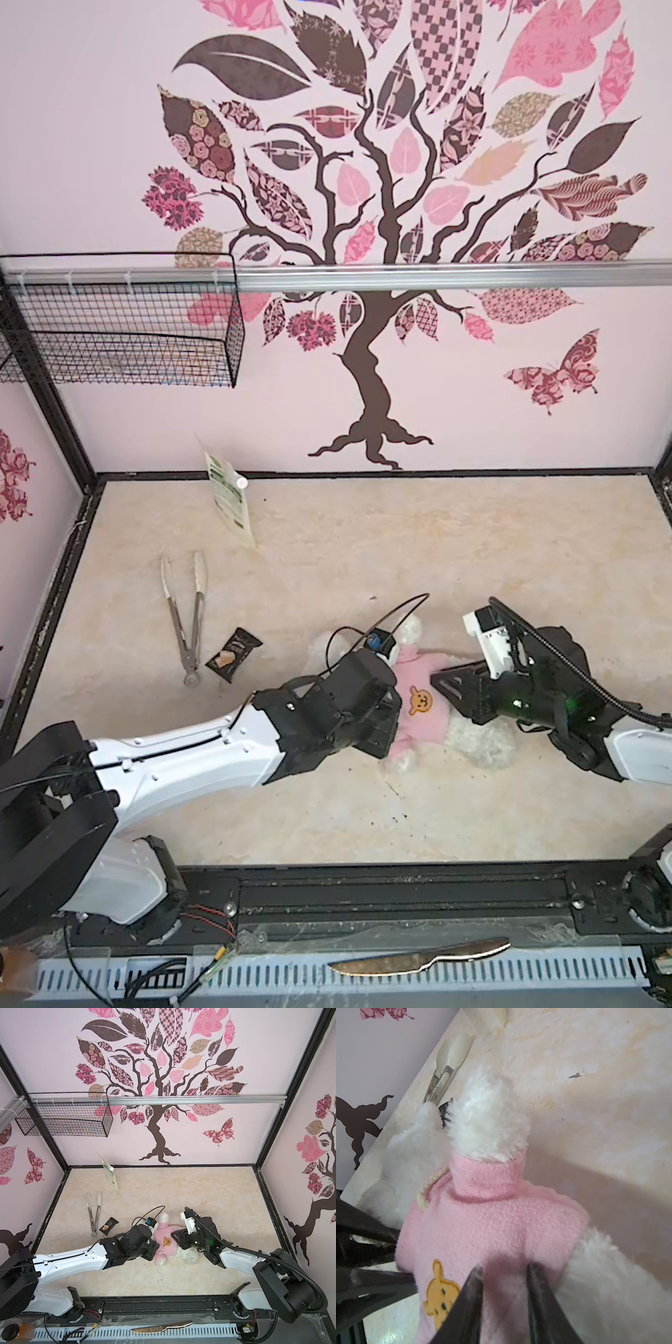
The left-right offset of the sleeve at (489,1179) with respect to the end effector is 6 mm left.
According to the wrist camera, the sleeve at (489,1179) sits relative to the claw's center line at 36 mm up.
